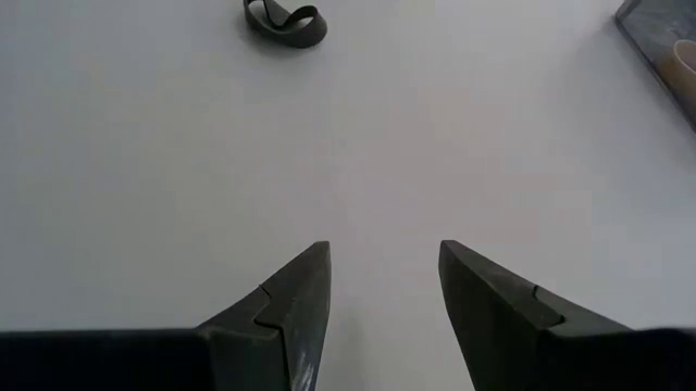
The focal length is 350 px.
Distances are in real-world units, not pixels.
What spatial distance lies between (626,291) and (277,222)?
0.198 m

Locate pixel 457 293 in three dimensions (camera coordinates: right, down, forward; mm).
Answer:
(27, 25, 92)

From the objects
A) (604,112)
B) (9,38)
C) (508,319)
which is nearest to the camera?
(508,319)

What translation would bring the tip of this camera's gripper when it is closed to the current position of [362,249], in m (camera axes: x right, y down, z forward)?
(-0.007, 0.007, 0.063)

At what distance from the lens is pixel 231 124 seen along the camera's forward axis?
185 mm

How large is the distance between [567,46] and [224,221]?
31.2 centimetres

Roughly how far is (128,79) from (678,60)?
399mm

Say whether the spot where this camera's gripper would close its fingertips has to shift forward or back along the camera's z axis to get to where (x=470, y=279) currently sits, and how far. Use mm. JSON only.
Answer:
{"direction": "back", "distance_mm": 26}

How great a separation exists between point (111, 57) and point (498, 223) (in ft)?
0.751

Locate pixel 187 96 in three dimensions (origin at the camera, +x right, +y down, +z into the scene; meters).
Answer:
(-0.089, -0.054, 0.187)

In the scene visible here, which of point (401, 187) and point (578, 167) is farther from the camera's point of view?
point (578, 167)

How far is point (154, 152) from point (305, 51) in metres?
0.109

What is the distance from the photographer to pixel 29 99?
165 millimetres

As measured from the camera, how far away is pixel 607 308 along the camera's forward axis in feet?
0.625

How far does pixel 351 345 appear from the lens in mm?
151

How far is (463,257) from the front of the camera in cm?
9.1

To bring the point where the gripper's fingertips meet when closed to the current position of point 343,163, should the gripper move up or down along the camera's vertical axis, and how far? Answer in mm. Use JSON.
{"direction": "up", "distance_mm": 37}

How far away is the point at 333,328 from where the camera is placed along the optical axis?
0.152m

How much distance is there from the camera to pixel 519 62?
0.272m

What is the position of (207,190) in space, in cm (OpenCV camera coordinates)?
(-6.9, -0.3, 16.6)

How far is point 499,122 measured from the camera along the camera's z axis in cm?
23.6

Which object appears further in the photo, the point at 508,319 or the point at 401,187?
the point at 401,187

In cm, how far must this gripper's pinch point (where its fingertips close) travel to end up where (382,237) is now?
6.8

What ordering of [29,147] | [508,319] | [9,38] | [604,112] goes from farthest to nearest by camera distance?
[604,112] → [9,38] → [29,147] → [508,319]

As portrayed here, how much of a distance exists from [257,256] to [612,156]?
251 millimetres

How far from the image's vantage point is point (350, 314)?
0.157 m
